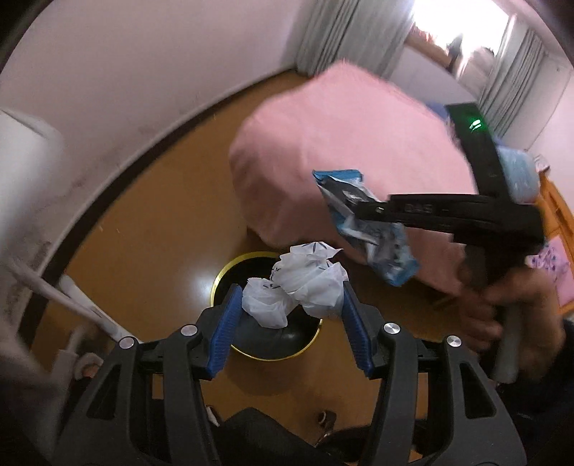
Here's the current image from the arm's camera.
Query: Check: the pink blanket at (352,151) nearer than 300 mm to camera? Answer yes or no.
Result: No
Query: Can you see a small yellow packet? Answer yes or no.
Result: No
Query: From where this photo was taken, how far away is the point at (105,205) (millimeters)?
Result: About 659 mm from the camera.
Query: Report the depth value at the point at (190,118). I need it in millimeters.
Result: It's roughly 1007 mm from the lens.
Query: Where in the image can you see the dark skirting?
Result: (128,175)
